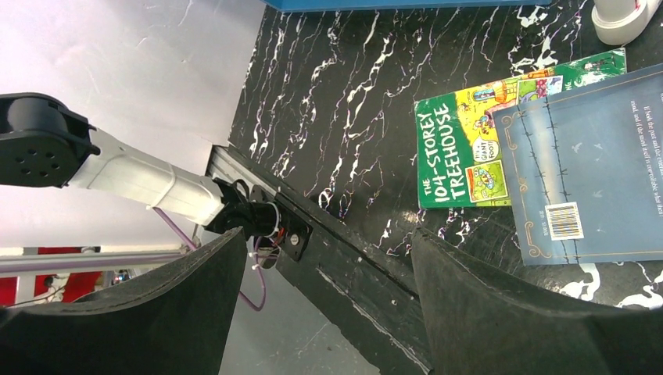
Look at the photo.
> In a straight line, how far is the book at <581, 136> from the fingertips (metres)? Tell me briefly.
The Euclidean distance from the gripper fingertips to the book at <581, 136> is 0.259 metres.
